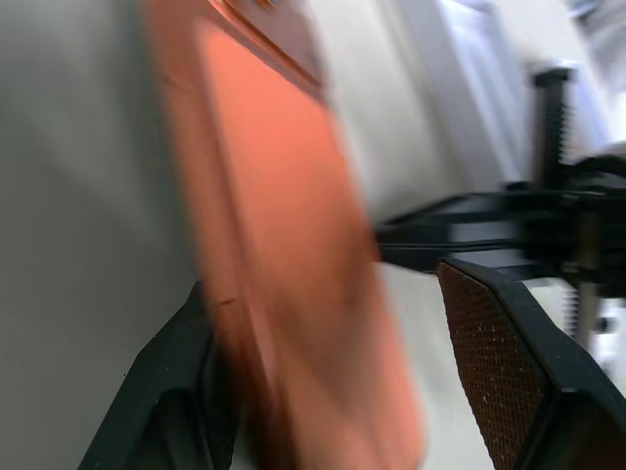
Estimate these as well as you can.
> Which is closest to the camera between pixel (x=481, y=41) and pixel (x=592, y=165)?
pixel (x=592, y=165)
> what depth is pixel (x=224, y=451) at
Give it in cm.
approximately 6.5cm
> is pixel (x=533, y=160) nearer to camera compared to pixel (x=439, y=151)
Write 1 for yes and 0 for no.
1
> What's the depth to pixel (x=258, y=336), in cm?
approximately 6.9cm
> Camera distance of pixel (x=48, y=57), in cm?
approximately 8.8cm
